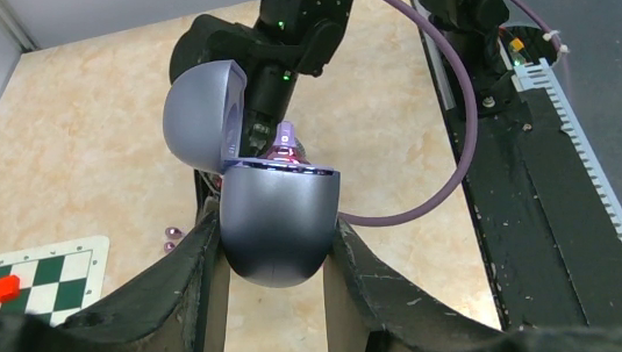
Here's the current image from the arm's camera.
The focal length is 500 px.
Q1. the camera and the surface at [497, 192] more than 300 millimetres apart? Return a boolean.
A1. true

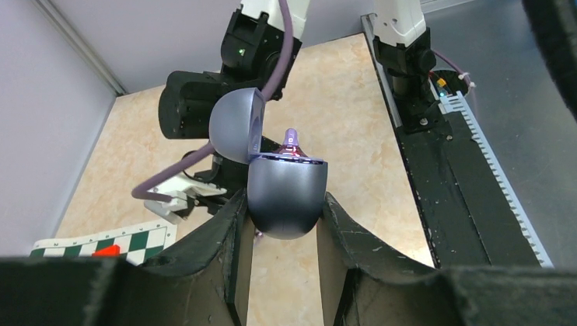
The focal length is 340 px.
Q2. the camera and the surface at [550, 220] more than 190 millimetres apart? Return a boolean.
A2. true

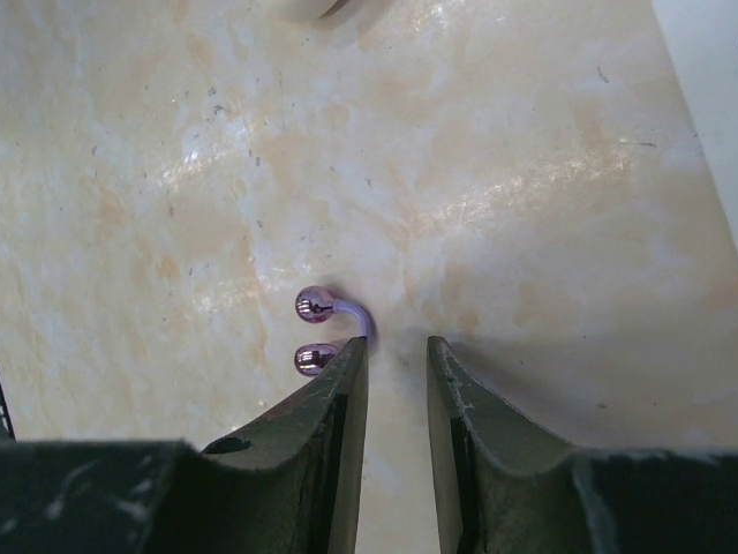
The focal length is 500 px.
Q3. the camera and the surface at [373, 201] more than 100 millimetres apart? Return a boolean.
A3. true

